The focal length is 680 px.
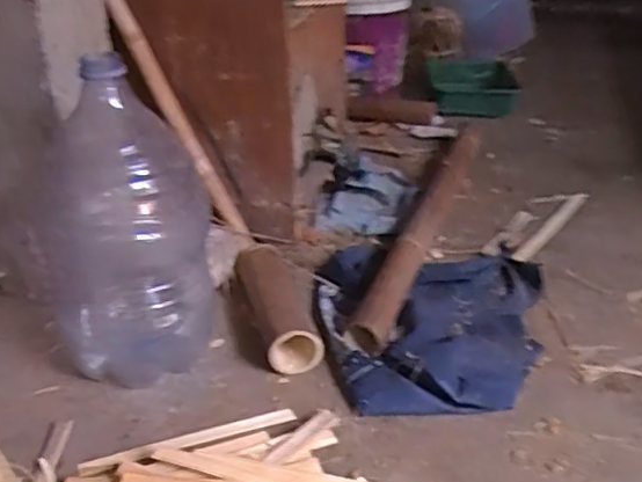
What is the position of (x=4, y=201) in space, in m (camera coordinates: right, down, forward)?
(-0.529, -0.065, 1.123)

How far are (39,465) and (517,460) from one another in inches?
25.17

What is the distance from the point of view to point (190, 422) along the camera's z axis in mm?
972

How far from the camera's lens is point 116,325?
1087mm

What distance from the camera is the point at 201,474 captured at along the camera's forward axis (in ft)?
2.768

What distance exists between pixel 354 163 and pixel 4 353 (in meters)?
0.918

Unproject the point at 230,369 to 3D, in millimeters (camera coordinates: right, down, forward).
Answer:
(-146, 206, 1073)

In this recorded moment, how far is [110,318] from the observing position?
1097 millimetres

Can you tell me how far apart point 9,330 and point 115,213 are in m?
0.399

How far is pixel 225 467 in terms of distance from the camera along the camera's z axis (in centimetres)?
85.6

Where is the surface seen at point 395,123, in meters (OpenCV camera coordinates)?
(0.208, -0.328, 2.016)

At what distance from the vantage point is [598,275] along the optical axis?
1333mm

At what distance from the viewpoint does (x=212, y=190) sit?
132.2 centimetres

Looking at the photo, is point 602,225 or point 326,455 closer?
point 326,455

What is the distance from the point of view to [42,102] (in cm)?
109.2

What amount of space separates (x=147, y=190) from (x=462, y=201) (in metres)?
0.801

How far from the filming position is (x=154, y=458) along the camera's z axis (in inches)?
34.56

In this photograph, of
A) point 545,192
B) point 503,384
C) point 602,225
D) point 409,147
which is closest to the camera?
point 503,384

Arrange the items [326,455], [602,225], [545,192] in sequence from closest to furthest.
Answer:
[326,455], [602,225], [545,192]

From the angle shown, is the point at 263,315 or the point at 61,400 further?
the point at 263,315

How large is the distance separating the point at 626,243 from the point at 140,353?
0.946 meters

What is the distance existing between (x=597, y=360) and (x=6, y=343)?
3.218ft

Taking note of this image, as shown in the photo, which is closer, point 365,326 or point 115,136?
point 115,136
